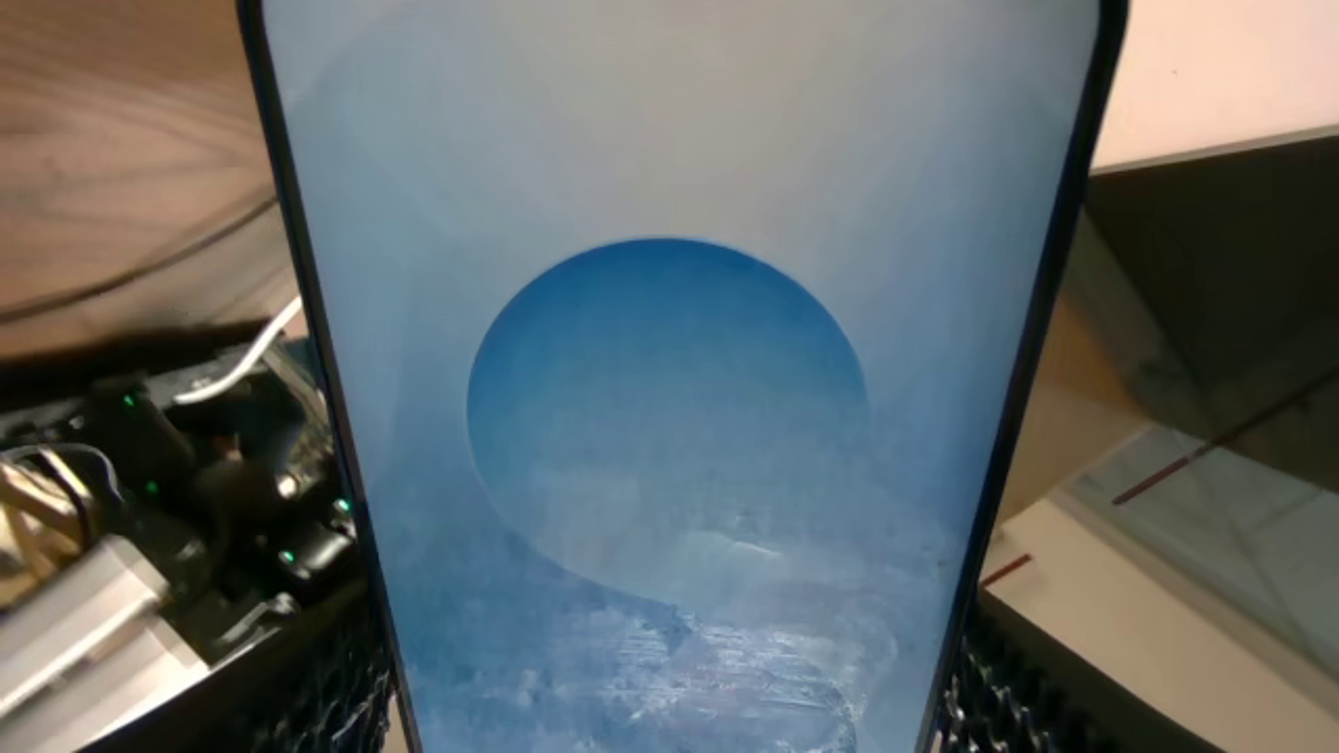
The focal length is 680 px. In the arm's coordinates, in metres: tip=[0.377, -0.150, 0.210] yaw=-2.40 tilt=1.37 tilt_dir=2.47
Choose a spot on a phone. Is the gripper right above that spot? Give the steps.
Phone: pixel (681, 220)
Where the gripper would land: (668, 617)
Gap right in the picture ≈ 0.034 m
Gap up in the picture ≈ 0.016 m
Picture right, in the arm's axes = (cos(yaw), sin(yaw)) = (cos(-2.40), sin(-2.40)) = (-0.737, -0.675)
Picture up, in the arm's axes = (-sin(yaw), cos(yaw)) = (0.675, -0.737)
Move = gap right × picture right + gap up × picture up = 0.034 × (-0.737, -0.675) + 0.016 × (0.675, -0.737) = (-0.014, -0.035) m
New position = tip + move = (0.377, -0.150) + (-0.014, -0.035) = (0.363, -0.185) m
Distance to move = √((-0.014)² + (-0.035)²) = 0.038 m
Lined up (within 0.02 m)? 0.038 ≥ 0.02, so no
